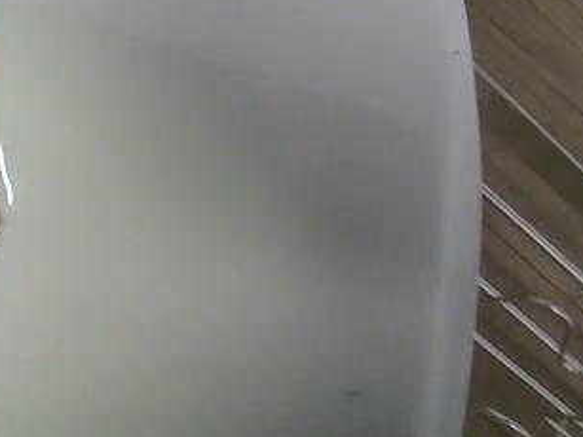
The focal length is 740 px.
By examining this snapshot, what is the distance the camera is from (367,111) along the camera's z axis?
74 mm

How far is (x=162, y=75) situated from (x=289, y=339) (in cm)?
2.8

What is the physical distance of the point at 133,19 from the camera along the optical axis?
6.9 centimetres

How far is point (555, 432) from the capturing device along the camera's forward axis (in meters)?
0.371

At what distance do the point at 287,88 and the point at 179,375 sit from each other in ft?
0.096

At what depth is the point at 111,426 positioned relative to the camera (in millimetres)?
66

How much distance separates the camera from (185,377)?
6.8cm

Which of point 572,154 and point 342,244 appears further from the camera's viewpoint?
point 572,154

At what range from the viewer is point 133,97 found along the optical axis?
6.8 cm

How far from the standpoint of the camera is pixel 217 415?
2.71 inches

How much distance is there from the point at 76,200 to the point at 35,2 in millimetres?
19

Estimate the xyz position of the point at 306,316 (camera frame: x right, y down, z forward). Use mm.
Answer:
(1, 9, 72)

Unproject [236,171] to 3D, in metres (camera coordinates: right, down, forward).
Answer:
(-0.005, -0.004, 0.071)

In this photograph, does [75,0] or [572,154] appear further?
[572,154]

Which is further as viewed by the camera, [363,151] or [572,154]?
[572,154]

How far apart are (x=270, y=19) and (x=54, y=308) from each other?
35mm

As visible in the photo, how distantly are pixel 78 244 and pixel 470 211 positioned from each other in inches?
1.56

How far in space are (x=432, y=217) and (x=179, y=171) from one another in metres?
0.025

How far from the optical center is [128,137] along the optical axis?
6.8 cm

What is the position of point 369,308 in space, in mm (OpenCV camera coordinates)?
(7, 9, 74)

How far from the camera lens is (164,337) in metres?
0.068
